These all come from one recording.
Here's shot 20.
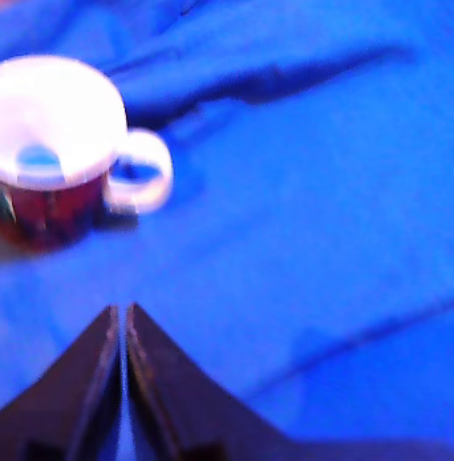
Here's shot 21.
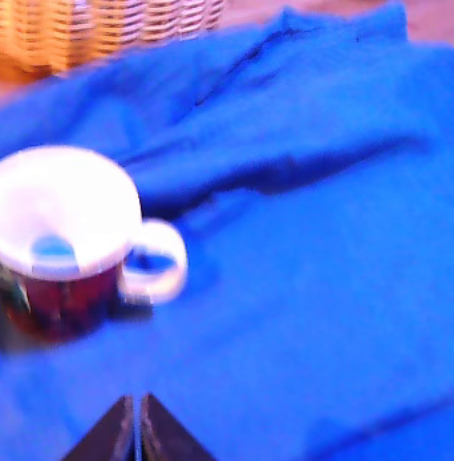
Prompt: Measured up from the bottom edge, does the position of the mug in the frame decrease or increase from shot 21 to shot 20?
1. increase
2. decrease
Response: 1

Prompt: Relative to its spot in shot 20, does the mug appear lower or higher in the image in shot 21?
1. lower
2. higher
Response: 1

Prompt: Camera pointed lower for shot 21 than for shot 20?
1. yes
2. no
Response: 2

